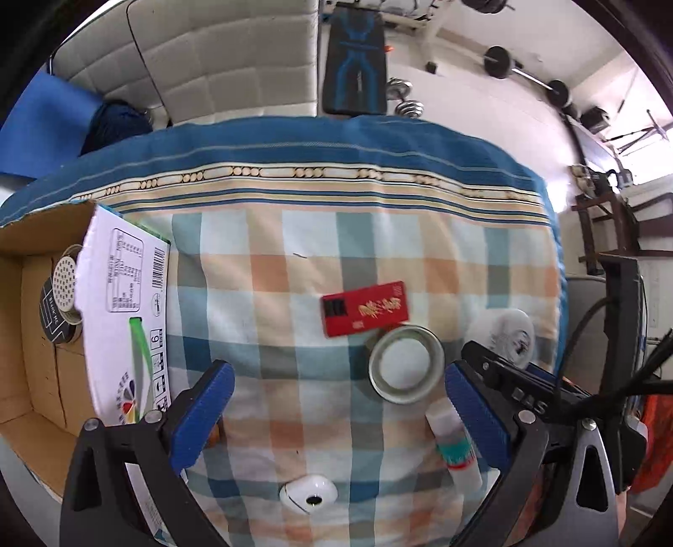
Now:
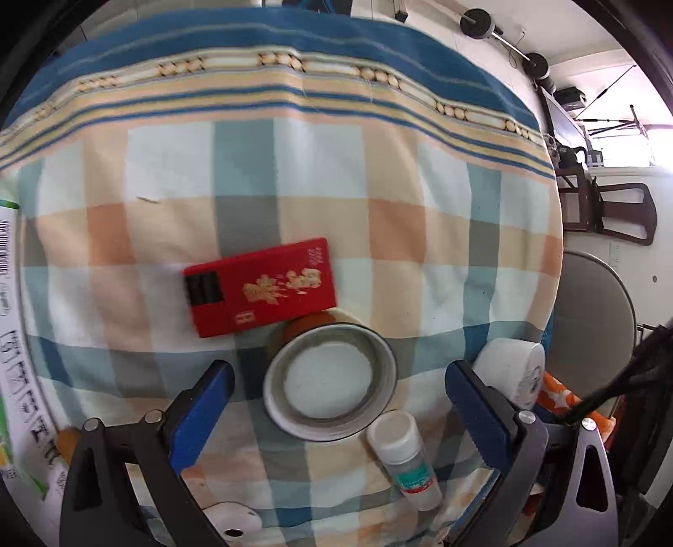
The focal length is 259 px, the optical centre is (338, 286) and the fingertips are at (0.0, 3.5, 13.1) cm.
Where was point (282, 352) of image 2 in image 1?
[379, 345]
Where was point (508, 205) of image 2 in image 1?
[514, 250]
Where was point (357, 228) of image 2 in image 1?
[419, 274]
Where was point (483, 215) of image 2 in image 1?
[496, 260]
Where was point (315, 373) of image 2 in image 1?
[397, 357]
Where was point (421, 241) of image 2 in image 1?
[455, 281]
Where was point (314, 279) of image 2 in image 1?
[397, 304]
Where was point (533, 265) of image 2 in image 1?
[537, 291]
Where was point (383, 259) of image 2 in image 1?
[433, 292]
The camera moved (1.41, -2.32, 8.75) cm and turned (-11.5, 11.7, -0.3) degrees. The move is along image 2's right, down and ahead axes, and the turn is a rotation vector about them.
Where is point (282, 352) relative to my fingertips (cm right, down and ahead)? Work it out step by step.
Same point in image 1: (379, 345)
Lens distortion: small
With the camera's turn undone = (379, 345) rotated by (11.5, -11.7, 0.3) degrees = (325, 292)
Shift in y = 292 - 352 = -60 px
Pixels from centre = 292 - 286 = 6 px
Depth = (focal length * move down - pixels from centre * move ahead) / shift = (259 * (-2.32) - 6 * 8.75) / (-60) = (-600.88 - 52.5) / (-60) = -653.38 / (-60) = 10.9 cm
Right of the camera = (x - centre x) * depth / focal length = (282 - 338) * 10.9 / 259 = -2.4 cm
Down from the camera = (y - centre y) * depth / focal length = (352 - 286) * 10.9 / 259 = 2.8 cm
Offset = (right, down, depth) - fingertips = (-2.4, 2.8, 10.9) - (0.0, 3.5, 13.1) = (-2.4, -0.7, -2.2) cm
Between the fingers? maybe
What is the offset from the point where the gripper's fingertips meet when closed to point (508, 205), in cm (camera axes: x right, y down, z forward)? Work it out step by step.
Same point in image 1: (514, 250)
Lens distortion: too large to triangulate
Depth ~ 13.6 cm
Right of the camera ~ 11.1 cm
Down from the camera ~ -5.3 cm
Offset = (right, down, depth) - fingertips = (11.1, -5.3, 13.6) - (0.0, 3.5, 13.1) = (11.1, -8.8, 0.5) cm
Between the fingers? no
